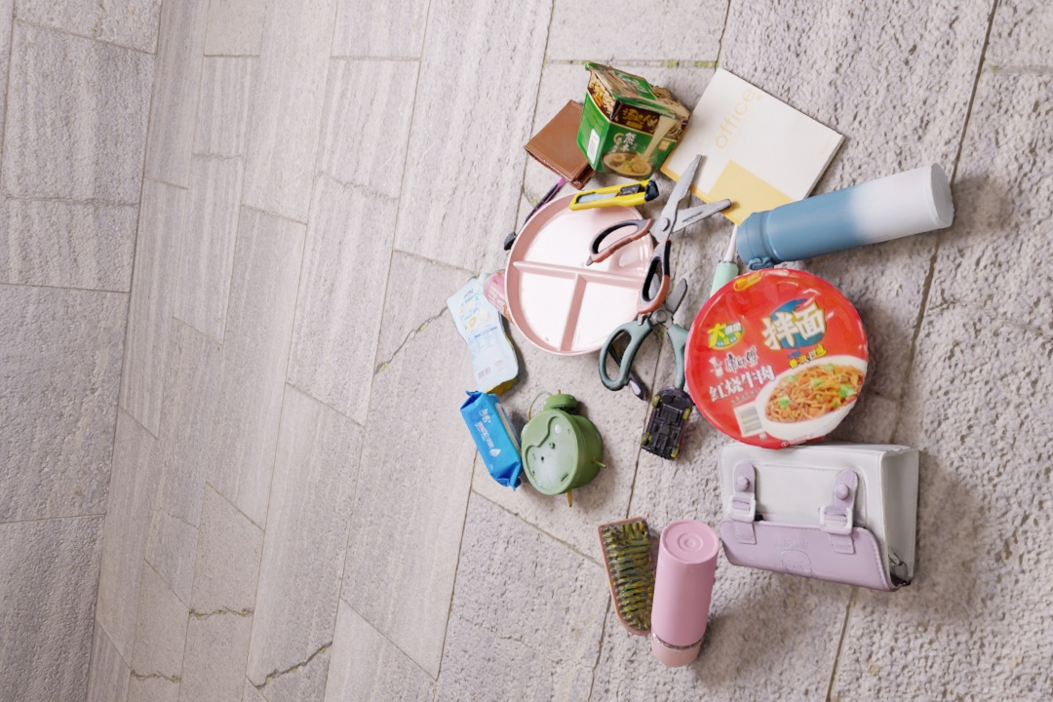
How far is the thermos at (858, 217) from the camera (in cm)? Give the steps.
Opposite edges: (735, 243), (951, 193)
Actual size across the line of sight ≈ 22.8 cm
Apparent size = sqrt((951 - 735)^2 + (243 - 193)^2) = 222 px
Focal length ≈ 890 px
Depth = focal length * actual size / apparent size = 890 * 22.8 / 222 = 91.4 cm
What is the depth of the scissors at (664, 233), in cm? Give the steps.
Opposite edges: (590, 258), (704, 157)
Actual size across the line of sight ≈ 18.9 cm
Apparent size = sqrt((704 - 590)^2 + (258 - 157)^2) = 152 px
Depth = focal length * actual size / apparent size = 890 * 18.9 / 152 = 110.7 cm
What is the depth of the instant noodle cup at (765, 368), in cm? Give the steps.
Opposite edges: (684, 358), (868, 358)
Actual size across the line of sight ≈ 19.7 cm
Apparent size = 868 - 684 = 184 px
Depth = focal length * actual size / apparent size = 890 * 19.7 / 184 = 95.3 cm
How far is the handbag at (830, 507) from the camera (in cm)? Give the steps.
Opposite edges: (717, 527), (916, 526)
Actual size across the line of sight ≈ 20.9 cm
Apparent size = sqrt((916 - 717)^2 + (527 - 526)^2) = 199 px
Depth = focal length * actual size / apparent size = 890 * 20.9 / 199 = 93.5 cm
